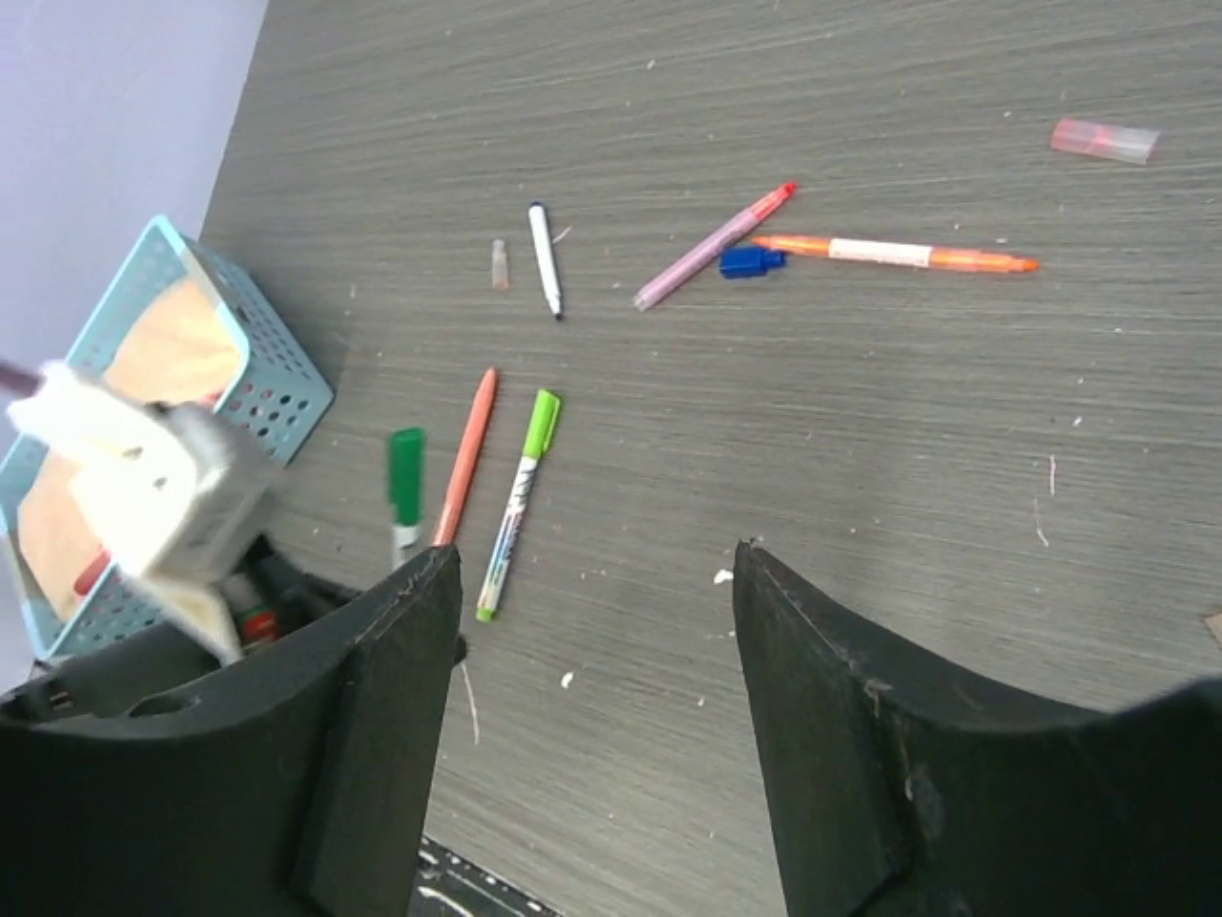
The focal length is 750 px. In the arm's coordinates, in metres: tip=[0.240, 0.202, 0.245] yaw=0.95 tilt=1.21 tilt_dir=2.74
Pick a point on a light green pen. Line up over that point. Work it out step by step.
Light green pen: pixel (545, 411)
Where the gripper would land: (852, 626)
Offset right in the picture ≈ -0.162 m
Offset up in the picture ≈ 0.129 m
Picture right, in the arm's axes = (cos(yaw), sin(yaw)) = (cos(0.95), sin(0.95)) = (0.582, 0.813)
Picture up, in the arm's axes = (-sin(yaw), cos(yaw)) = (-0.813, 0.582)
Move = offset right × picture right + offset up × picture up = -0.162 × (0.582, 0.813) + 0.129 × (-0.813, 0.582) = (-0.199, -0.057) m
Target = tip + move = (0.240, 0.202) + (-0.199, -0.057) = (0.041, 0.145) m
Length of the move = √((-0.199)² + (-0.057)²) = 0.207 m
Lined up already (within 0.02 m)? 0.207 ≥ 0.02, so no
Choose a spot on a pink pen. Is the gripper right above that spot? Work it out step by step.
Pink pen: pixel (745, 220)
Where the gripper would land: (852, 626)
Offset right in the picture ≈ -0.032 m
Offset up in the picture ≈ 0.213 m
Picture right, in the arm's axes = (cos(yaw), sin(yaw)) = (cos(0.95), sin(0.95)) = (0.582, 0.813)
Picture up, in the arm's axes = (-sin(yaw), cos(yaw)) = (-0.813, 0.582)
Move = offset right × picture right + offset up × picture up = -0.032 × (0.582, 0.813) + 0.213 × (-0.813, 0.582) = (-0.192, 0.098) m
Target = tip + move = (0.240, 0.202) + (-0.192, 0.098) = (0.048, 0.300) m
Length of the move = √((-0.192)² + 0.098²) = 0.216 m
Lined up (within 0.02 m)? 0.216 ≥ 0.02, so no
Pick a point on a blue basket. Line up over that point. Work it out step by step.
Blue basket: pixel (277, 396)
Where the gripper would land: (852, 626)
Offset right in the picture ≈ -0.362 m
Offset up in the picture ≈ 0.165 m
Picture right, in the arm's axes = (cos(yaw), sin(yaw)) = (cos(0.95), sin(0.95)) = (0.582, 0.813)
Picture up, in the arm's axes = (-sin(yaw), cos(yaw)) = (-0.813, 0.582)
Move = offset right × picture right + offset up × picture up = -0.362 × (0.582, 0.813) + 0.165 × (-0.813, 0.582) = (-0.345, -0.198) m
Target = tip + move = (0.240, 0.202) + (-0.345, -0.198) = (-0.105, 0.004) m
Length of the move = √((-0.345)² + (-0.198)²) = 0.398 m
Lined up already (within 0.02 m)? 0.398 ≥ 0.02, so no
